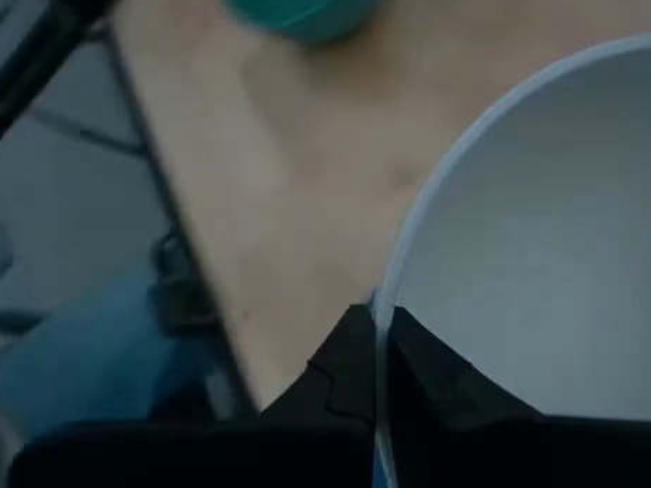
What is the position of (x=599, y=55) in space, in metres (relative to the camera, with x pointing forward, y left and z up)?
(0.103, -0.062, 0.043)

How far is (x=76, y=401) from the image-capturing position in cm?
56.8

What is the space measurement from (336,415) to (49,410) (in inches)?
24.92

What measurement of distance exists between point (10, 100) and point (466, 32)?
621 millimetres

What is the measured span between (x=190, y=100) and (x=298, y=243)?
0.702ft

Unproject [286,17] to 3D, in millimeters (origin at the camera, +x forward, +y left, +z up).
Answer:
(407, 34, 200)

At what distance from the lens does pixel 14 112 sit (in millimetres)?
651

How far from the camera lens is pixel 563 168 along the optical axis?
0.118m

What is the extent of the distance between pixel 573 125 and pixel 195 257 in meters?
0.378

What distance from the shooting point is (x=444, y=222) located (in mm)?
114

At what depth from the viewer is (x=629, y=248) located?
0.425ft

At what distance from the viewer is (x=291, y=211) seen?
0.395 meters

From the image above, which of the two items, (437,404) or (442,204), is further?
(442,204)

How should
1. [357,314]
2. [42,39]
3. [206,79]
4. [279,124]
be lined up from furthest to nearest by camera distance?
[42,39] > [206,79] > [279,124] > [357,314]

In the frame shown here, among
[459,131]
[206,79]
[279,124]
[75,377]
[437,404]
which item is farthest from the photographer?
[75,377]

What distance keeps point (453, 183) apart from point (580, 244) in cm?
4.7

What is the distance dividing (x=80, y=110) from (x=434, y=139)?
1.547 feet

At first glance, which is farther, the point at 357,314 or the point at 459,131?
the point at 459,131

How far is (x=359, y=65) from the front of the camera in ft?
1.264

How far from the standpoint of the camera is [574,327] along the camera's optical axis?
13.3 centimetres

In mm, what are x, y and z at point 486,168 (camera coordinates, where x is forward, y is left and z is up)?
(113, -40, 18)

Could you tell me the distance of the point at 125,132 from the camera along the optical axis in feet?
1.735
